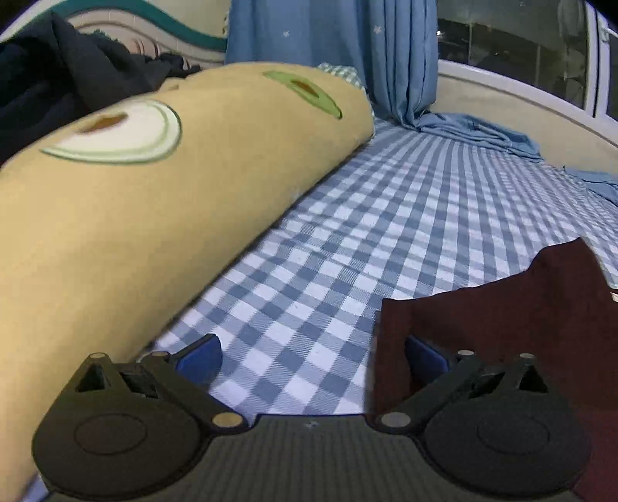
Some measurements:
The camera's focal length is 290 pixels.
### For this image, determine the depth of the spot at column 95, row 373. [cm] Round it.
7 centimetres

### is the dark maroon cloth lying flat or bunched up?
bunched up

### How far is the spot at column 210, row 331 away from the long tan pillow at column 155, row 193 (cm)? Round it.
9 centimetres

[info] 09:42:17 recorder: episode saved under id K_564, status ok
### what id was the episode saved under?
the episode was saved under id K_564.

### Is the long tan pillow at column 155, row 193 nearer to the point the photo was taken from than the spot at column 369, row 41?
Yes

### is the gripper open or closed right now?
the gripper is open, with a wide gap between its two fingers.

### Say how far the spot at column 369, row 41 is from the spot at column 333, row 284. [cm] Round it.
104 centimetres

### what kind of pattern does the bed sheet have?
it has a blue and white checkered gingham pattern.

